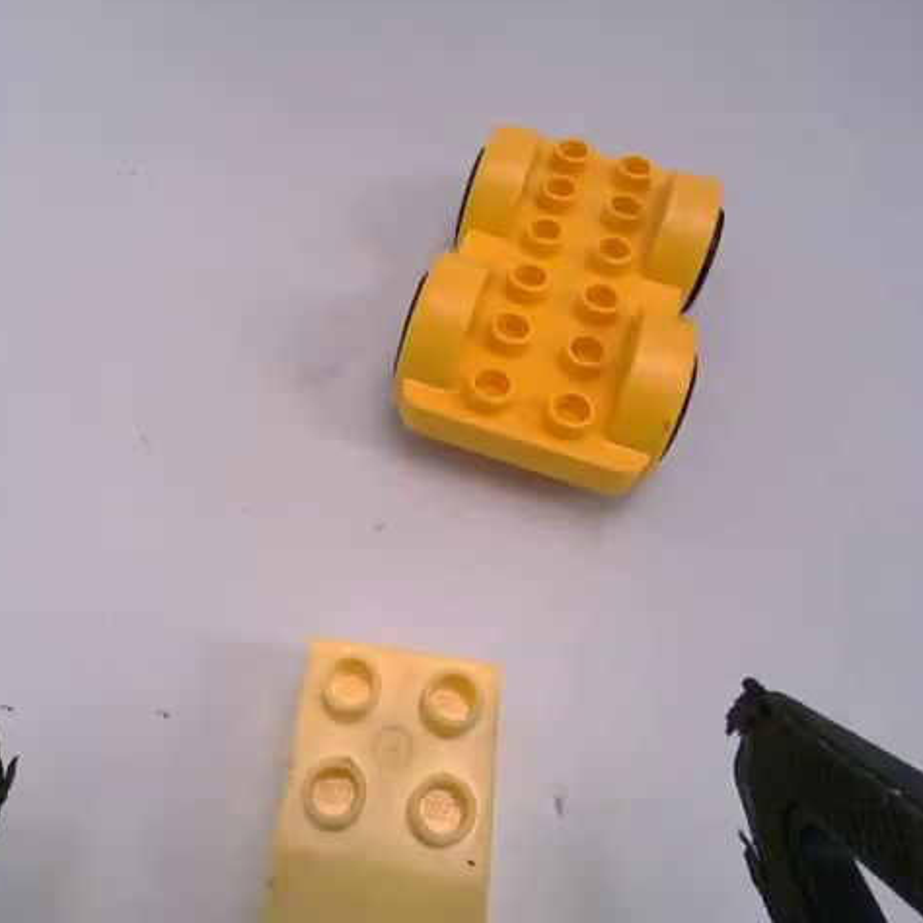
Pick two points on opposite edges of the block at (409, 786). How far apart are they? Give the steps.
Physical size ≈ 3.1 cm
Edge pixels: (288, 780), (496, 791)
Apparent size = √((496 − 288)² + (791 − 780)²) = 208 px
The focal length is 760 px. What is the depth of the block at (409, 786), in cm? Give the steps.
Distance = focal length × physical size / apparent size = 760 × 3.1 / 208 = 11.3 cm
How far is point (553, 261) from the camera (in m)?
0.176
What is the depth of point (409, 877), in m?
0.107
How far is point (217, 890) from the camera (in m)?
0.125
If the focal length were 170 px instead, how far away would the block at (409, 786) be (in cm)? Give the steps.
Distance = focal length × physical size / apparent size = 170 × 3.1 / 208 = 2.5 cm
